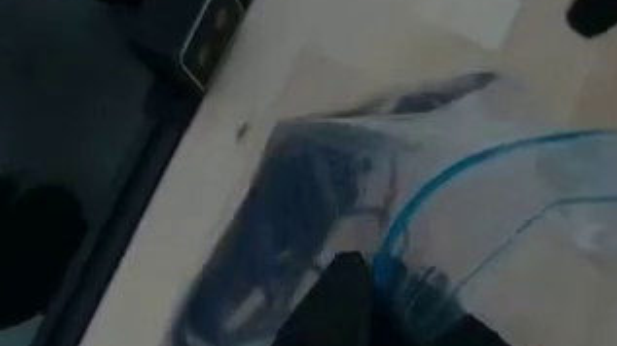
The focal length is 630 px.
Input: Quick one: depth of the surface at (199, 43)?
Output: The depth is 0.262 m.
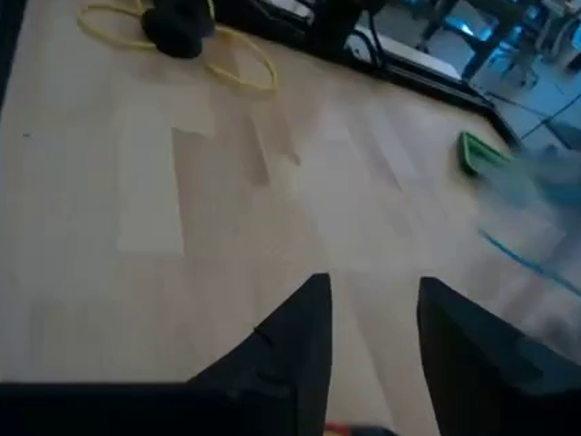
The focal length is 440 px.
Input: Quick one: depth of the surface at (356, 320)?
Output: The depth is 0.341 m.
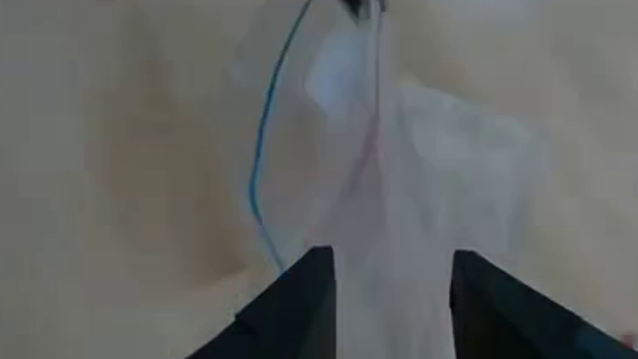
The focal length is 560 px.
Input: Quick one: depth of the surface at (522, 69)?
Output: The depth is 0.320 m.
